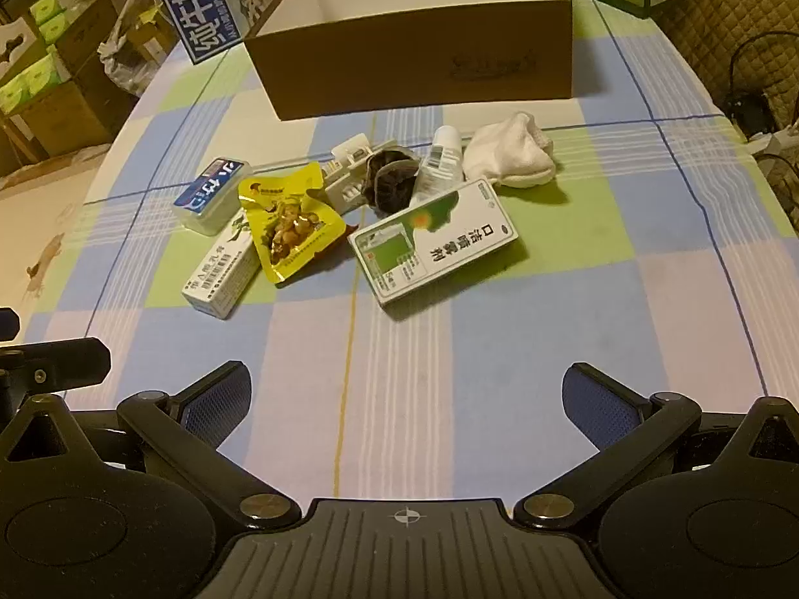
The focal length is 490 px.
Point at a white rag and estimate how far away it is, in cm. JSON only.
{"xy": [510, 152], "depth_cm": 38.4}
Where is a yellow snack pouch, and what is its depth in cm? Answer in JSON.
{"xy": [290, 225], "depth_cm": 40.0}
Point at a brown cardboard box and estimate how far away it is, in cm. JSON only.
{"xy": [470, 17], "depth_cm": 42.1}
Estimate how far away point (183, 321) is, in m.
0.403
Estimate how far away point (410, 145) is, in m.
0.488
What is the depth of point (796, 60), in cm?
68.9
